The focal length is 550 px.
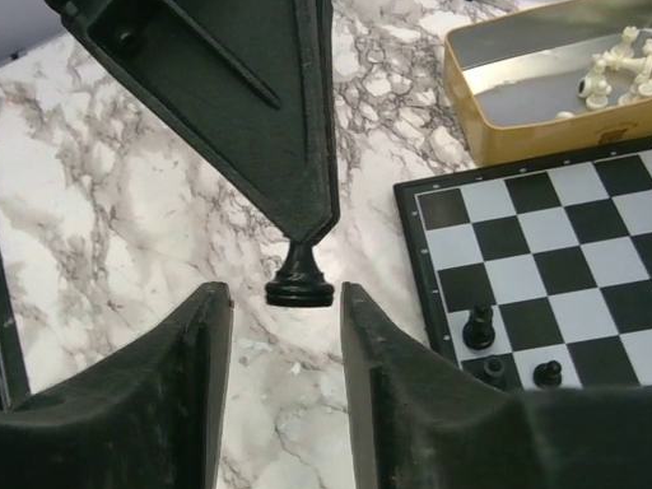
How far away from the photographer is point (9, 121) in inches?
21.57

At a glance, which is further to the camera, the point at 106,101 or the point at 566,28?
the point at 106,101

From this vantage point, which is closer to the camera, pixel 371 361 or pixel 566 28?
pixel 371 361

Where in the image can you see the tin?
(524, 125)

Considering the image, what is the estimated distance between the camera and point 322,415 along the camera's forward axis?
354mm

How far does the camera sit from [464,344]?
348mm

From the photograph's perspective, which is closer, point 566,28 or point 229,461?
point 229,461

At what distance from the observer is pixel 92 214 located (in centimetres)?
46.7

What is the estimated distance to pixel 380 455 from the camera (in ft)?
0.249

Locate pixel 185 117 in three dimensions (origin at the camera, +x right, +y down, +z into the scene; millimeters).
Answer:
(-38, -34, 147)

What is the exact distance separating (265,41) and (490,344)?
256 mm

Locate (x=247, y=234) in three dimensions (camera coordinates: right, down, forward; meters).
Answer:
(-0.062, -0.008, 0.433)

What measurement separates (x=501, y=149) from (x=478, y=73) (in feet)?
0.363

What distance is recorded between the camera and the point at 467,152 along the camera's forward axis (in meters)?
0.442

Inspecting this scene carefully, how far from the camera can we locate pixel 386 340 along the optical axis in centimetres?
10.0

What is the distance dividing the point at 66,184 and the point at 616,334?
1.476 ft

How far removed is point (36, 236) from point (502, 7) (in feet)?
1.554

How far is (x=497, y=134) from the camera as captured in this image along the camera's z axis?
38.8cm
